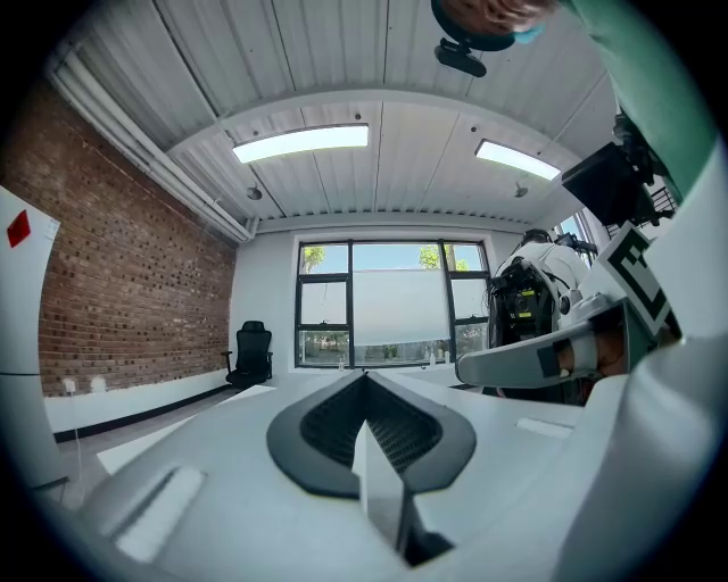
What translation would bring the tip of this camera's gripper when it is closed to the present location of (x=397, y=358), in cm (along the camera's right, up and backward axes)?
(57.2, -102.4, -252.9)

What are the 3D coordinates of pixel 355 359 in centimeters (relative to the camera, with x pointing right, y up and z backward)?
(-9.7, -107.9, -262.2)

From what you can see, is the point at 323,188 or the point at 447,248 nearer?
the point at 323,188

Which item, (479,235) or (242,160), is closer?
(242,160)

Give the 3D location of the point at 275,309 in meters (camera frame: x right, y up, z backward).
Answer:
(-1.333, -0.275, -2.506)

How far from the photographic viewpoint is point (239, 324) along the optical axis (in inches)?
95.89

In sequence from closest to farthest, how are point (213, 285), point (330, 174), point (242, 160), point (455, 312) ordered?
point (242, 160)
point (330, 174)
point (213, 285)
point (455, 312)

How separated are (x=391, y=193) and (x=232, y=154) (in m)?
2.086

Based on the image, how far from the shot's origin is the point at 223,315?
2.325 metres

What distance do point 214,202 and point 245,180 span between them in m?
0.489

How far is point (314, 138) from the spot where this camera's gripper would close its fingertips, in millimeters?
1658

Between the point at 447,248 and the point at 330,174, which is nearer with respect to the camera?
the point at 330,174

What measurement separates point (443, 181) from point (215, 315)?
12.464 feet

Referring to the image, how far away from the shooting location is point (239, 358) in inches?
79.17

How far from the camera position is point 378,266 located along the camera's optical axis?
2919mm

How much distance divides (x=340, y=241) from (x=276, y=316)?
1655mm

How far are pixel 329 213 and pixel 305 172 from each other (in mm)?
892

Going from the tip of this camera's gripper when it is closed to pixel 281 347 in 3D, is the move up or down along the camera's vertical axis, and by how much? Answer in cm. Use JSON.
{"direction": "down", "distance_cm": 78.3}

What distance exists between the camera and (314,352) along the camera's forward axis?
2.664 metres

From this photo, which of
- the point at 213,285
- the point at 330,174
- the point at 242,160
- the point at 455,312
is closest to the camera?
the point at 242,160

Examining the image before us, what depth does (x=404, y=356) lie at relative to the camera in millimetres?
2645

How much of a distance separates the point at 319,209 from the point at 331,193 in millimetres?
429

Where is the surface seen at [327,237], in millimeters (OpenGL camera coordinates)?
(-592, 947, -2837)

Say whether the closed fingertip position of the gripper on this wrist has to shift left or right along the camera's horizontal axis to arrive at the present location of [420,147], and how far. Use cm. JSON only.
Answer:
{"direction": "right", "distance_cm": 62.3}

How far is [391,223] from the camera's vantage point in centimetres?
264.9

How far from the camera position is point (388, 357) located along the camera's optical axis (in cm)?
264.0

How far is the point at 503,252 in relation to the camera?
262.3cm
